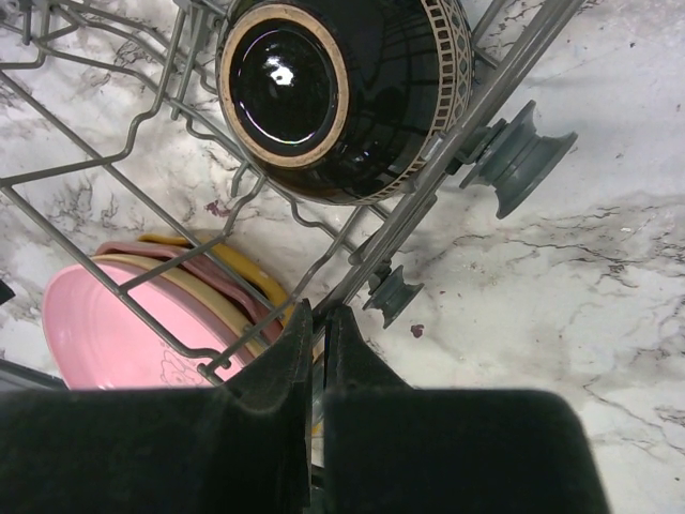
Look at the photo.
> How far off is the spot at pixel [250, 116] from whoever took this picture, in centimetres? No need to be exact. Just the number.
15
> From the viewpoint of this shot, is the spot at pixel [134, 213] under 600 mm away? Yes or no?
Yes.
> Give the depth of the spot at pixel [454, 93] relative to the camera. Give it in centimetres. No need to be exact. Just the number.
14
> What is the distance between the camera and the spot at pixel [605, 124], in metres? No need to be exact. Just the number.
0.17
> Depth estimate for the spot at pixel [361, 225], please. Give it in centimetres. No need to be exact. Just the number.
23
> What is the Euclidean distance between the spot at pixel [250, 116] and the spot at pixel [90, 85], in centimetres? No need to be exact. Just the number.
20
